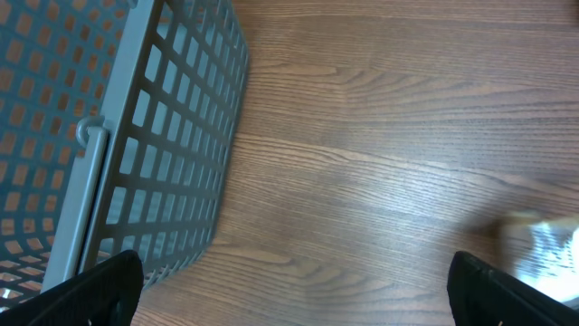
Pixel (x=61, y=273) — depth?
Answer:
6.3 in
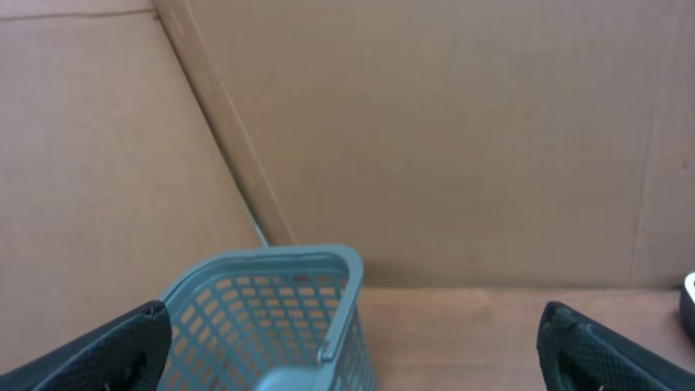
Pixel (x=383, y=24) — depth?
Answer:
20.1 in
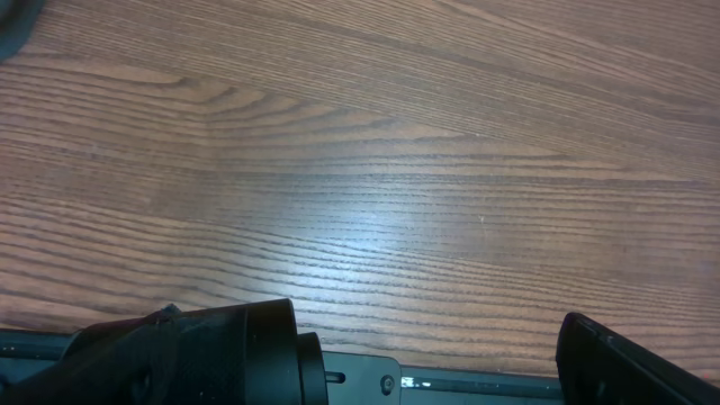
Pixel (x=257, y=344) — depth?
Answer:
4.3 in
